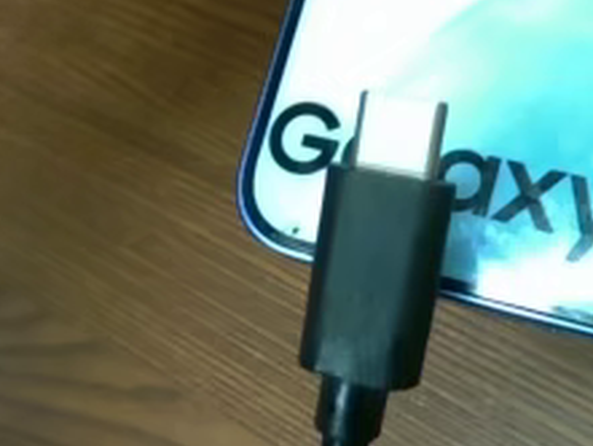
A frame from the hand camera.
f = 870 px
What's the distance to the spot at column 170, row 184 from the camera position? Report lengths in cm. about 38.4 cm
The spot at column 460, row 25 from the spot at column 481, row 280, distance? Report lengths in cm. about 2.9 cm
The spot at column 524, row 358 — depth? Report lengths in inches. about 11.9 in
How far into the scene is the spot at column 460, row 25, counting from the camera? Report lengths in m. about 0.100 m
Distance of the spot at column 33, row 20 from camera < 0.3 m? no
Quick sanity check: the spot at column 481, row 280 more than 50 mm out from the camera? yes
